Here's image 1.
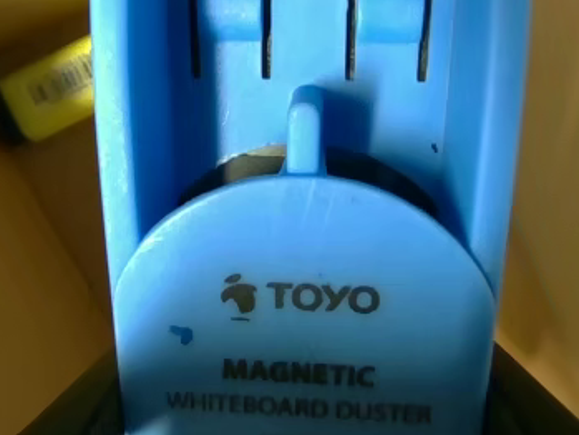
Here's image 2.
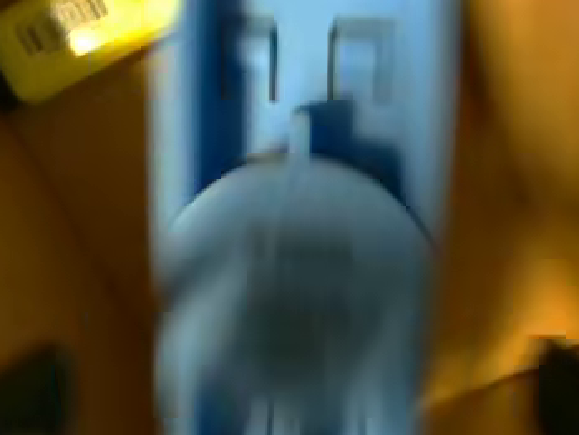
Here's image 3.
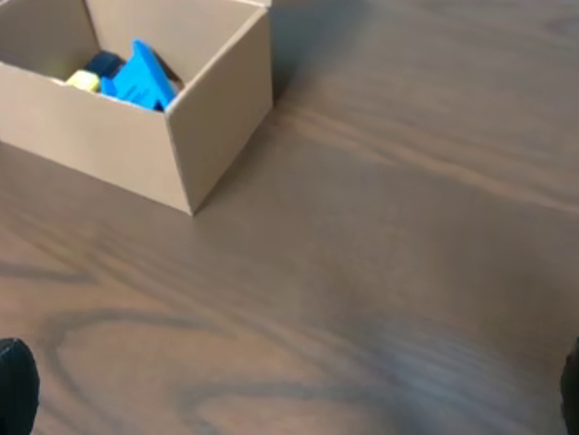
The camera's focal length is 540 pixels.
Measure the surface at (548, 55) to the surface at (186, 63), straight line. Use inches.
13.6
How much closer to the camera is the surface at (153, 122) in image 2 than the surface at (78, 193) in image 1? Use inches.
1.8
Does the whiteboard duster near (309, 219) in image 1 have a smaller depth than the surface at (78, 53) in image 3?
yes
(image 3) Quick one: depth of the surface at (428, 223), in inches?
15.4
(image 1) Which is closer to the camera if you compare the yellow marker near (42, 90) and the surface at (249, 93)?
surface at (249, 93)
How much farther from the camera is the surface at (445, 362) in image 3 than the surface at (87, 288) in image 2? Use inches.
6.4
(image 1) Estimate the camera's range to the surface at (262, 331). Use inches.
2.7
